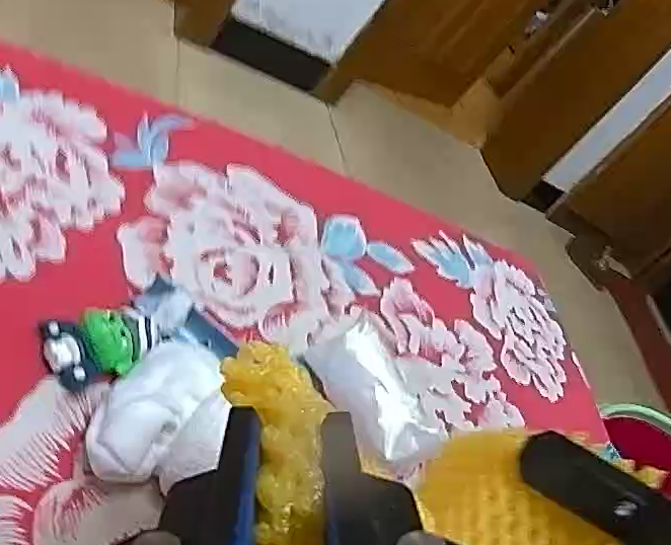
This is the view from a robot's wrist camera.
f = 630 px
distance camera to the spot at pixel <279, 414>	5.0 inches.
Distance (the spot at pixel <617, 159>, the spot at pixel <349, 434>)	95.3 inches.
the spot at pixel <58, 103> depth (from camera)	11.6 inches.
